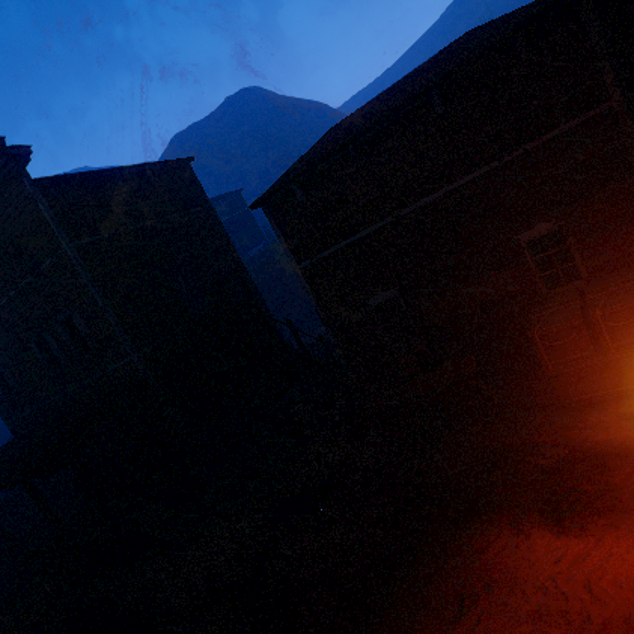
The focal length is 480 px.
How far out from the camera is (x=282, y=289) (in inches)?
1482

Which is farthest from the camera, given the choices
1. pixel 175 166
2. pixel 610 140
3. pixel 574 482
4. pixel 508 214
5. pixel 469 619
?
pixel 175 166

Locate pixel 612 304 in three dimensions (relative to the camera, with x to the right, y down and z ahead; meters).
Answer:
(5.45, -0.16, 9.61)

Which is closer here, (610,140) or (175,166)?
(610,140)

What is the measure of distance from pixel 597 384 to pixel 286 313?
2799 centimetres

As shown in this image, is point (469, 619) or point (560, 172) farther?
point (560, 172)

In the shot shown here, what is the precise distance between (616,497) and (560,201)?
6420 millimetres

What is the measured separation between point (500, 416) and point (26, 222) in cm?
1504

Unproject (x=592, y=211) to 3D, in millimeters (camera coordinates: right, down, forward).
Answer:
(5737, -2149, 11016)

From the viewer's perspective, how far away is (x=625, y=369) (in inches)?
385

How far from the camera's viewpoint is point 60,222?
1483cm

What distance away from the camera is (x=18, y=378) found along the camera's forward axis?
1843 centimetres

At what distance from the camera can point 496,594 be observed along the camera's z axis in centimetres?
664

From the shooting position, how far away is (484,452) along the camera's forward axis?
1015cm

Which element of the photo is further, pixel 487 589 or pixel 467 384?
pixel 467 384

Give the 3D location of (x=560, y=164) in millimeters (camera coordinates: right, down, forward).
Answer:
(5032, -3111, 10974)

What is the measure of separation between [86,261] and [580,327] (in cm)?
1366

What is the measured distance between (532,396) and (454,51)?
808 centimetres

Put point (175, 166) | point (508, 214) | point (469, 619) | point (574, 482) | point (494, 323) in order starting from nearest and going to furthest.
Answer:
1. point (469, 619)
2. point (574, 482)
3. point (508, 214)
4. point (494, 323)
5. point (175, 166)

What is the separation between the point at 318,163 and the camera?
12651mm

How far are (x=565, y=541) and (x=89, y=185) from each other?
1656 centimetres

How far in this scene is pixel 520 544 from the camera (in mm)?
7341

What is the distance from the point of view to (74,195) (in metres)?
15.6
